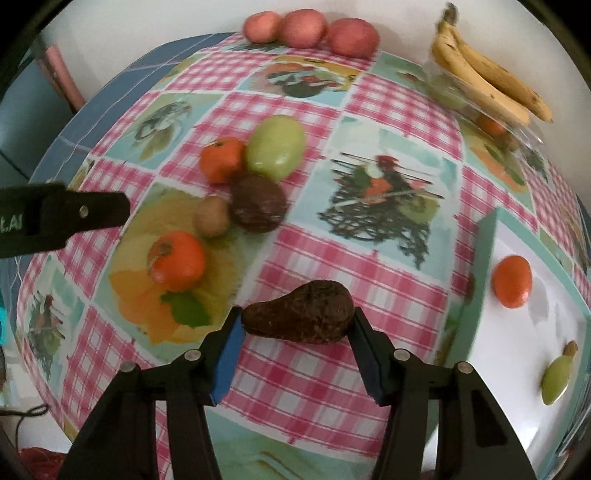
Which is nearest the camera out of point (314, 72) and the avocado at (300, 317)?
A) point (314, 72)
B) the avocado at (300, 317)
B)

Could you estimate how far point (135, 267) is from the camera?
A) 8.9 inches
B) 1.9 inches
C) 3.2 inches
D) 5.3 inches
D)

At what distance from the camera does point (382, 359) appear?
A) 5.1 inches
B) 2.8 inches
B)

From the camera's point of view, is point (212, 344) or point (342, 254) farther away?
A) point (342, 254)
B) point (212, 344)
A)

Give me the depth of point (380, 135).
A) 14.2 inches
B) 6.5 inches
B)

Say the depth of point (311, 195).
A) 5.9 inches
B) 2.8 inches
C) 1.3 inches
A)

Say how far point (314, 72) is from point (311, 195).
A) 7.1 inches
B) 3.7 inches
A)

